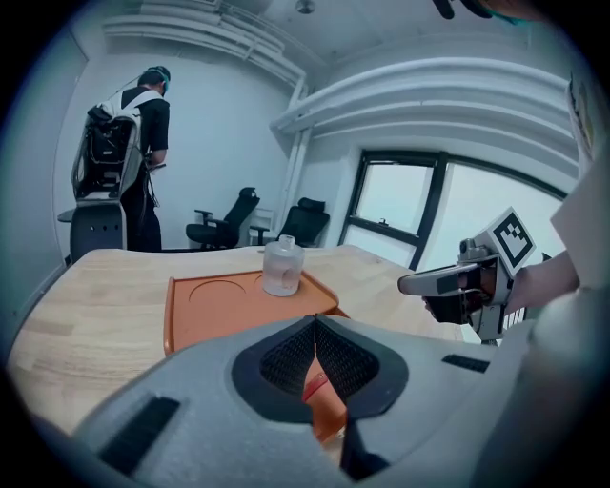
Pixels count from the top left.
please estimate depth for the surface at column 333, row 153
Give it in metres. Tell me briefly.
Somewhere near 1.58 metres.
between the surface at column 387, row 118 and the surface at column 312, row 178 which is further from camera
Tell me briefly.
Farther: the surface at column 312, row 178
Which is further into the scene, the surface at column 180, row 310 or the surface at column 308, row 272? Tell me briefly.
Probably the surface at column 308, row 272.
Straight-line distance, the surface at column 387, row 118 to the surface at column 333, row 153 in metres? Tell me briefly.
Somewhere around 0.73 metres.
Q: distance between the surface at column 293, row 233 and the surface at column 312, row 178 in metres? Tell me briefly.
I get 0.83 metres.
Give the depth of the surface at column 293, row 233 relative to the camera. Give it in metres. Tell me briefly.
1.60 metres from the camera.
